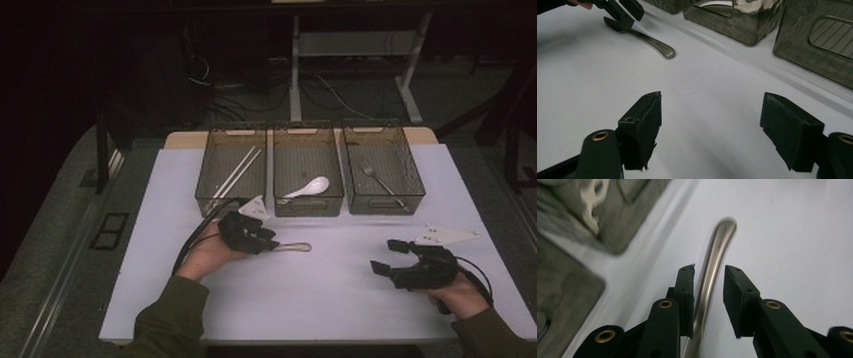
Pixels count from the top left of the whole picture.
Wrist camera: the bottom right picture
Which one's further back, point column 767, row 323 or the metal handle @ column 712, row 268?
The metal handle @ column 712, row 268
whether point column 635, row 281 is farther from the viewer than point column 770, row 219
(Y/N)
N
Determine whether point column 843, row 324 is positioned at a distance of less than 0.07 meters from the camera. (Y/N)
N
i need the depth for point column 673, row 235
0.162 meters
